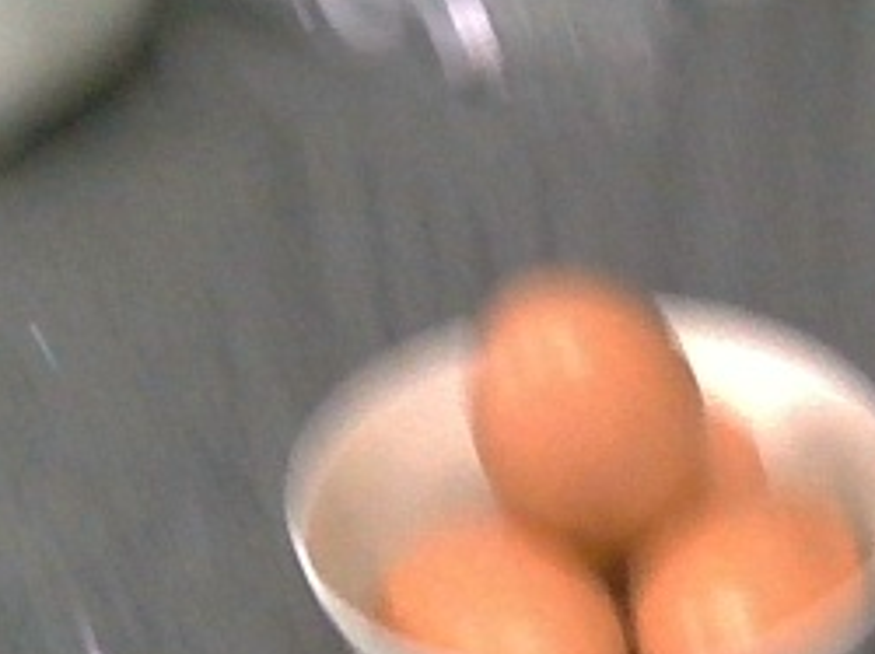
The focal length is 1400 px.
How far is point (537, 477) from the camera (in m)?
0.253
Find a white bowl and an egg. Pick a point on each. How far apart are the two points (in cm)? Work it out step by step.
White bowl: pixel (379, 463), depth ≈ 28.9 cm
Egg: pixel (582, 382), depth ≈ 24.8 cm
Offset across the image ≈ 4.7 cm
Depth offset = 28.9 − 24.8 = 4.1 cm
Distance = √(offset across the image² + depth offset²) = √(4.7² + 4.1²) = 6.2 cm
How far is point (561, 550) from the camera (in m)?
0.264
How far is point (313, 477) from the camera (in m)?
0.269
